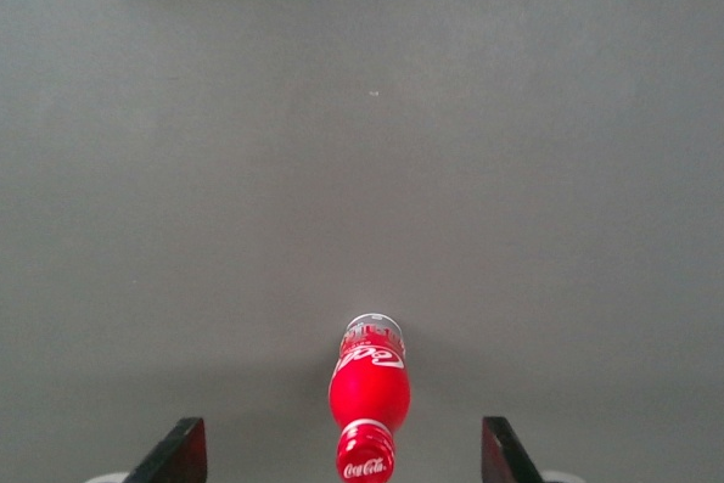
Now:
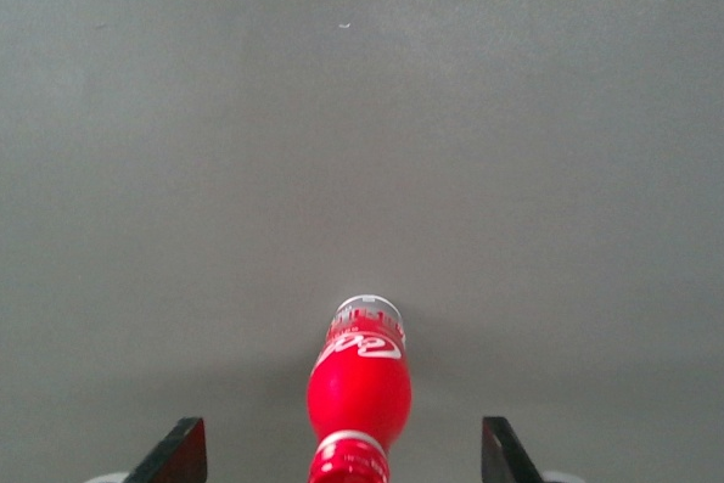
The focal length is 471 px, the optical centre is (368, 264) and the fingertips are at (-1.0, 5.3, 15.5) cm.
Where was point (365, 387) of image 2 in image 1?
[378, 388]
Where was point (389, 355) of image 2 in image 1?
[396, 365]
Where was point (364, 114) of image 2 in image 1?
[384, 165]
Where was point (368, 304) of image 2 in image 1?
[376, 322]
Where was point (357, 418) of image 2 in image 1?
[372, 411]
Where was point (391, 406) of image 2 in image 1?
[396, 404]
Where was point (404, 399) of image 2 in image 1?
[405, 400]
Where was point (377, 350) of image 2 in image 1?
[387, 361]
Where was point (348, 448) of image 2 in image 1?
[367, 430]
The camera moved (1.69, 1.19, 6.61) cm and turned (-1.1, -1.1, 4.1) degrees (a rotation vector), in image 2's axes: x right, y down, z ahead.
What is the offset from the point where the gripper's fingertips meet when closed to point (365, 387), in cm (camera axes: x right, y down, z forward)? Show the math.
Same point in image 1: (378, 388)
Lens distortion: small
With the camera's turn undone = (378, 388) rotated by (1.1, 1.1, -4.1) degrees = (395, 377)
Shift in x = 395 − 365 = 30 px
Pixels from centre = 395 − 368 = 27 px
Depth = (focal length × move right − pixels from centre × move ahead) / shift = (471 × 1.69 − 27 × 6.61) / 30 = (795.99 − 178.47) / 30 = 617.52 / 30 = 20.6 cm
Right of the camera = (x − centre x) × depth / focal length = (365 − 368) × 20.6 / 471 = -0.1 cm
Down from the camera = (y − centre y) × depth / focal length = (387 − 264) × 20.6 / 471 = 5.4 cm
Offset = (right, down, depth) − fingertips = (-0.1, 5.4, 20.6) − (-1.0, 5.3, 15.5) = (0.9, 0.1, 5.1) cm
Between the fingers? no
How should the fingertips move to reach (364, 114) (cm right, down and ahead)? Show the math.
Same point in image 1: (384, 165)
Lens distortion: small
With the camera's turn undone = (384, 165) rotated by (1.1, 1.1, -4.1) degrees = (386, 154)
Shift in y = 154 − 114 = 40 px
Pixels from centre = 154 − 264 = -110 px
Depth = (focal length × move down − pixels from centre × move ahead) / shift = (471 × 1.19 − (-110) × 6.61) / 40 = (560.49 − (-727.1)) / 40 = 1287.59 / 40 = 32.2 cm
Right of the camera = (x − centre x) × depth / focal length = (364 − 368) × 32.2 / 471 = -0.3 cm
Down from the camera = (y − centre y) × depth / focal length = (114 − 264) × 32.2 / 471 = -10.3 cm
Offset = (right, down, depth) − fingertips = (-0.3, -10.3, 32.2) − (-1.0, 5.3, 15.5) = (0.7, -15.6, 16.7) cm
Between the fingers? no
